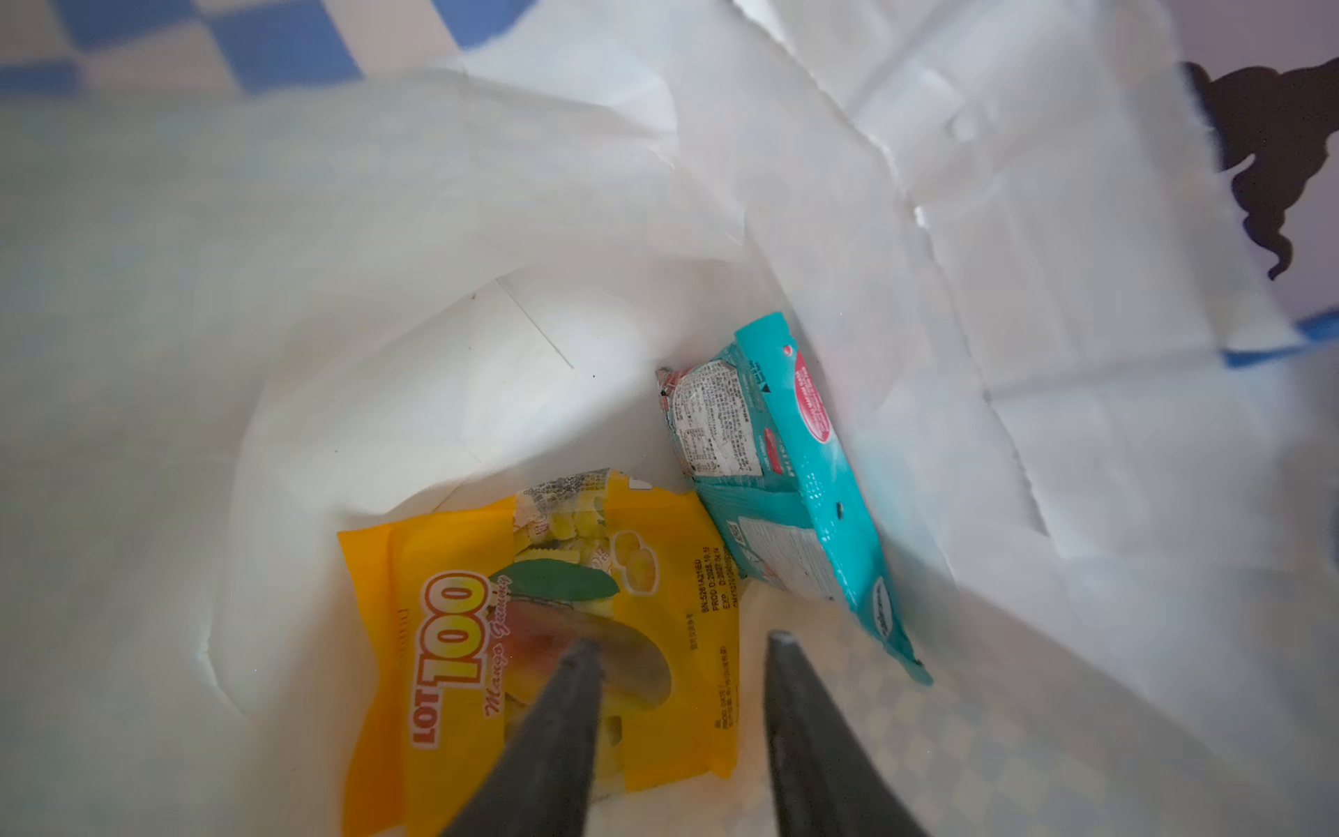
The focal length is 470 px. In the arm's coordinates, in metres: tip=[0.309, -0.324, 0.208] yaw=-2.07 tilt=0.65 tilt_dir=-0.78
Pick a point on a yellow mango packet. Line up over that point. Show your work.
Yellow mango packet: pixel (448, 653)
Where the gripper would land: (610, 553)
Error right in the picture ≈ -0.073 m
Error up in the picture ≈ -0.040 m
Picture right, in the arm's axes = (cos(yaw), sin(yaw)) = (cos(-2.07), sin(-2.07)) = (-0.479, -0.878)
Picture up, in the arm's axes = (-sin(yaw), cos(yaw)) = (0.878, -0.479)
Move = error right * picture right + error up * picture up = -0.073 * (-0.479, -0.878) + (-0.040) * (0.878, -0.479) = (0.000, 0.083) m
Goal = tip + move = (0.309, -0.324) + (0.000, 0.083) = (0.309, -0.241) m
Distance to move = sqrt(0.000^2 + 0.083^2) = 0.083 m
Lined up before the move (within 0.02 m)? 0.083 >= 0.02, so no
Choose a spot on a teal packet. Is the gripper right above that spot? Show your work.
Teal packet: pixel (797, 471)
Where the gripper would land: (610, 553)
Error right in the picture ≈ 0.053 m
Error up in the picture ≈ 0.037 m
Picture right, in the arm's axes = (cos(yaw), sin(yaw)) = (cos(-2.07), sin(-2.07)) = (-0.479, -0.878)
Picture up, in the arm's axes = (-sin(yaw), cos(yaw)) = (0.878, -0.479)
Move = error right * picture right + error up * picture up = 0.053 * (-0.479, -0.878) + 0.037 * (0.878, -0.479) = (0.007, -0.064) m
Goal = tip + move = (0.309, -0.324) + (0.007, -0.064) = (0.316, -0.388) m
Distance to move = sqrt(0.007^2 + (-0.064)^2) = 0.064 m
Lined up (within 0.02 m)? 0.064 >= 0.02, so no
